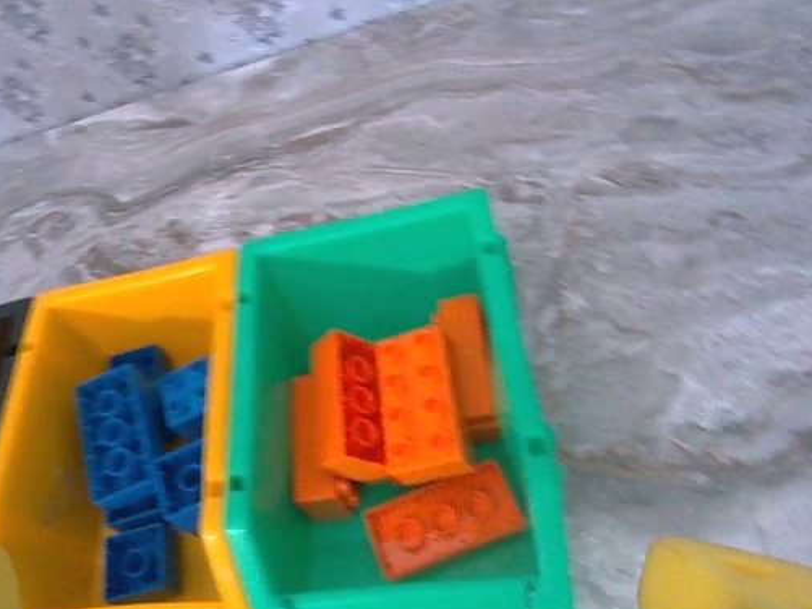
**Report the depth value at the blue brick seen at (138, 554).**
around 307 mm

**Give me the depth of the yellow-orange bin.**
around 298 mm

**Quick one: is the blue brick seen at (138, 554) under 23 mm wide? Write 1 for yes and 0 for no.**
0

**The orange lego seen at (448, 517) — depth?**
around 278 mm

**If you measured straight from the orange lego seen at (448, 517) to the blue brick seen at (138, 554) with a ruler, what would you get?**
around 150 mm

